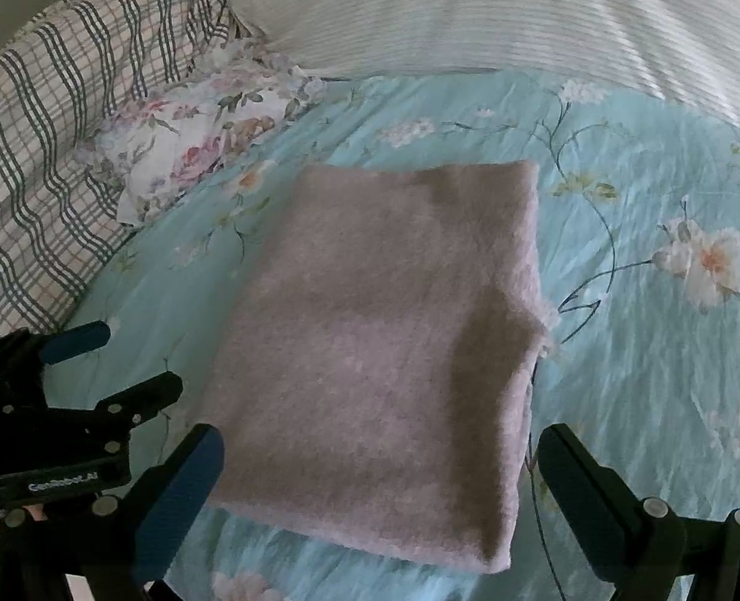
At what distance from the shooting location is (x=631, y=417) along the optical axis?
0.17 metres

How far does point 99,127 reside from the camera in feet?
1.56

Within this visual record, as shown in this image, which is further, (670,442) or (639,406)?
(639,406)

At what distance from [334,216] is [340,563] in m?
0.25

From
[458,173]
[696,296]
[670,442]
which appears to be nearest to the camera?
[670,442]

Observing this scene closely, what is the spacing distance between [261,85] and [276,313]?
53.7 centimetres

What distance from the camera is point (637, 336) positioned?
0.671ft

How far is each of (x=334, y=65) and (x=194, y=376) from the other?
574mm

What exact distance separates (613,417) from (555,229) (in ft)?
0.56

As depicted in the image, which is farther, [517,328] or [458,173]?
[458,173]

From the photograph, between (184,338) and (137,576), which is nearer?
(137,576)

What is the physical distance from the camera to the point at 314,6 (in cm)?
49.3

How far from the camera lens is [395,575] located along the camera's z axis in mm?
157

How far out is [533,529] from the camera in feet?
0.50

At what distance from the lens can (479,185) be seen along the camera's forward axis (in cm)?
26.6

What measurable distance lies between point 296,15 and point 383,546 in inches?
29.46

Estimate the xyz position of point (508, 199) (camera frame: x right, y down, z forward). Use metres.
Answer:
(0.094, -0.070, 0.238)

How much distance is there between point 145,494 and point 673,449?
233mm

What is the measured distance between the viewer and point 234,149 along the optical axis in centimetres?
57.5

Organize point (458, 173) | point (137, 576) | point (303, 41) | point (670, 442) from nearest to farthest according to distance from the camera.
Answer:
point (137, 576) < point (670, 442) < point (458, 173) < point (303, 41)

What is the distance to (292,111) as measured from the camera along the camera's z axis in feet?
1.95

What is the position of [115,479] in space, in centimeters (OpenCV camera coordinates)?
(-10.5, 7.1, 11.4)

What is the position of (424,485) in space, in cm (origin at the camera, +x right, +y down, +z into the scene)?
(2.6, 9.0, 16.5)
